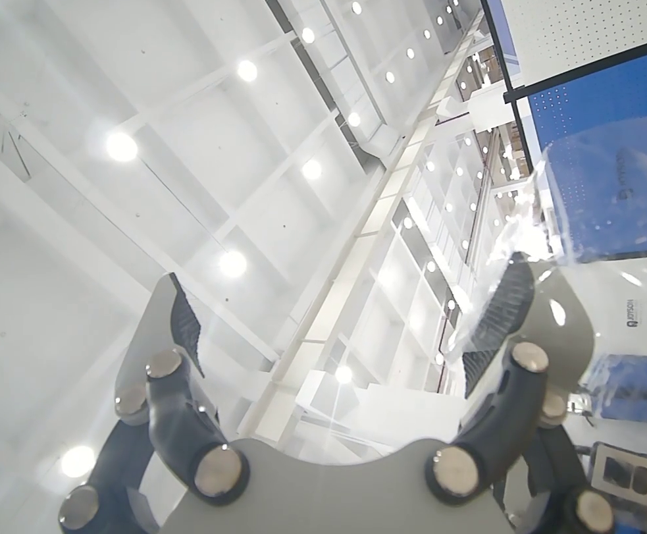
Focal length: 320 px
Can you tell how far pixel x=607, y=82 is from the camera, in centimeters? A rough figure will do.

151 cm or so.

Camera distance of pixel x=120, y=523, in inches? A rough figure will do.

Approximately 6 in.

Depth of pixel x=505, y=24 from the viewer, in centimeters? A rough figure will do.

Pixel x=505, y=24 sits about 157 cm away.

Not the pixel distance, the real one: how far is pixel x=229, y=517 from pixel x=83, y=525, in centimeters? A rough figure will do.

Just about 8 cm.

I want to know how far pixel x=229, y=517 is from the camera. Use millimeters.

Roughly 129 mm from the viewpoint.

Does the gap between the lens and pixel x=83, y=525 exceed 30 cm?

no

